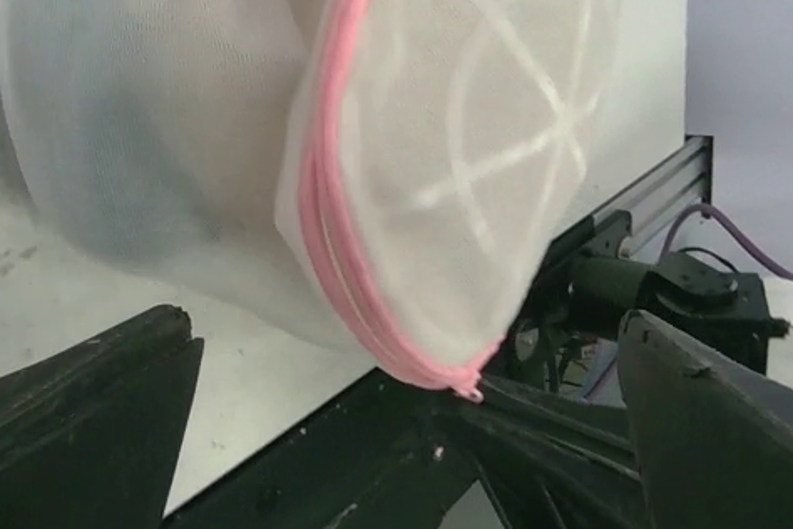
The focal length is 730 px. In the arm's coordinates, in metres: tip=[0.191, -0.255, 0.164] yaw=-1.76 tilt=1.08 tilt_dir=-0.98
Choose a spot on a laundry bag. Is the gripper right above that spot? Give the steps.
Laundry bag: at (310, 4)
Spot straight below the gripper: (63, 231)
Error right in the picture ≈ 0.011 m
Error up in the picture ≈ 0.065 m
Picture right, in the arm's axes = (cos(yaw), sin(yaw)) = (cos(-1.76), sin(-1.76)) = (-0.188, -0.982)
Picture up, in the arm's axes = (-sin(yaw), cos(yaw)) = (0.982, -0.188)
Move = error right * picture right + error up * picture up = 0.011 * (-0.188, -0.982) + 0.065 * (0.982, -0.188) = (0.062, -0.023) m
Goal = tip + move = (0.191, -0.255) + (0.062, -0.023) = (0.253, -0.278) m
Distance to move = sqrt(0.062^2 + (-0.023)^2) = 0.066 m
Lined up (within 0.02 m)? 0.066 >= 0.02, so no
